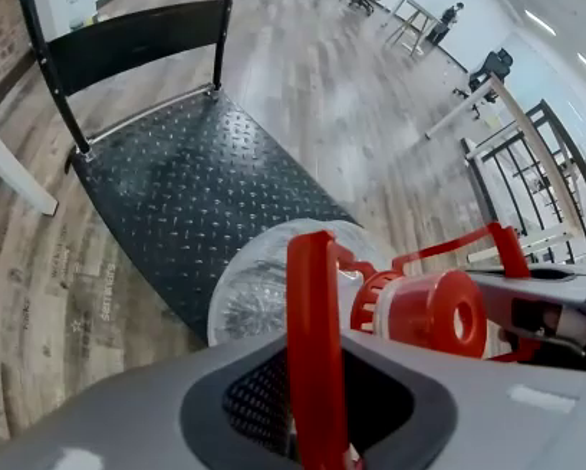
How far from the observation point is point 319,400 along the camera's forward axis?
0.215 ft

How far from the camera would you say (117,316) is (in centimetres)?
53.6

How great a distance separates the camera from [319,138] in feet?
3.440

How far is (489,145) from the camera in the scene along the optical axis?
152.5cm

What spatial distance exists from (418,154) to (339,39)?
58.72 inches

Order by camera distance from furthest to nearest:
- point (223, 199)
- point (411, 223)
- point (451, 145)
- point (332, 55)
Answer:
point (451, 145), point (332, 55), point (411, 223), point (223, 199)

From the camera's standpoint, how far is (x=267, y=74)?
3.575 feet

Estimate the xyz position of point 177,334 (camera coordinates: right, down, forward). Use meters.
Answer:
(-0.349, 0.300, 0.588)

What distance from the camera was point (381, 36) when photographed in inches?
90.98

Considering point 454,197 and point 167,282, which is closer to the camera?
point 167,282

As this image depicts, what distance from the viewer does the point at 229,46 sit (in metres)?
1.068

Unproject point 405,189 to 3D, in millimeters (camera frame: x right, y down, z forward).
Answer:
(674, -272, 1176)

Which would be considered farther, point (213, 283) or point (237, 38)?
point (237, 38)

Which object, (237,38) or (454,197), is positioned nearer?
(237,38)

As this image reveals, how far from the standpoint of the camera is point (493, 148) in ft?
5.431

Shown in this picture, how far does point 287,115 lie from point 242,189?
0.638 metres

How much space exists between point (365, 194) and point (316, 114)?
1.772ft

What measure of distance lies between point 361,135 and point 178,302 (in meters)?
1.242

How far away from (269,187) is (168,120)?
1.339ft

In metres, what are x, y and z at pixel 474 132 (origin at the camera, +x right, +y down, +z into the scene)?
(2.530, -1.409, 2.250)

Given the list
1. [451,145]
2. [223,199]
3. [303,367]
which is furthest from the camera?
[451,145]

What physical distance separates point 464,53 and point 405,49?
336.7 cm

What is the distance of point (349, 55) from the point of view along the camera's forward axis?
159.1cm
